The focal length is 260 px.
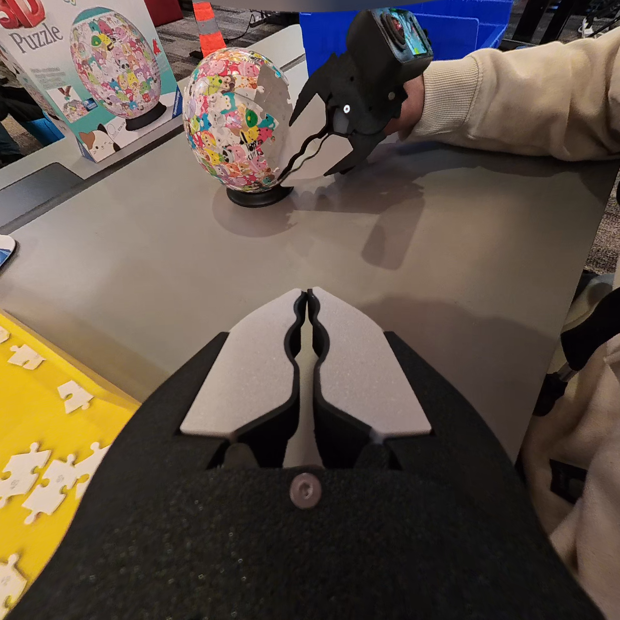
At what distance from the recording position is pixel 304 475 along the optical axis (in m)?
0.051

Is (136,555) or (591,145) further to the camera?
(591,145)

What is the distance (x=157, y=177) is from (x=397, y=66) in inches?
13.76

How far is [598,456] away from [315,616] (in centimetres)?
23.6

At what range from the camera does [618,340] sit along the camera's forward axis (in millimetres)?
193

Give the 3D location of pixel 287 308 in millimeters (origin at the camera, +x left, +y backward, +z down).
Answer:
(9, -108, -1)

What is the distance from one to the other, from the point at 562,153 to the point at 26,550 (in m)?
0.616

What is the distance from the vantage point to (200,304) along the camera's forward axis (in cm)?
26.1

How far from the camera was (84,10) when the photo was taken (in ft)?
1.069

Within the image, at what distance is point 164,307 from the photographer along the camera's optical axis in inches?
10.35

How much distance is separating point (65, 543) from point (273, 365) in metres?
0.053

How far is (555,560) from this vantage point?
44 mm

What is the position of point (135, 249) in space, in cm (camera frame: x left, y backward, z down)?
(20.6, -30.7, -7.2)

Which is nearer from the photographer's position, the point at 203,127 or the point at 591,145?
the point at 203,127

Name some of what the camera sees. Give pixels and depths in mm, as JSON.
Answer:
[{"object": "puzzle box", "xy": [84, 74], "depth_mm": 350}, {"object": "black stand", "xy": [258, 198], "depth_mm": 325}, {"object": "yellow tray", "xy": [30, 402], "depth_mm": 218}, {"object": "grey counter", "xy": [168, 268], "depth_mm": 289}]

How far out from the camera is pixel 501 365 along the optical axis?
0.211 meters

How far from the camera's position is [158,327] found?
0.251 m

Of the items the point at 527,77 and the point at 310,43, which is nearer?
the point at 527,77
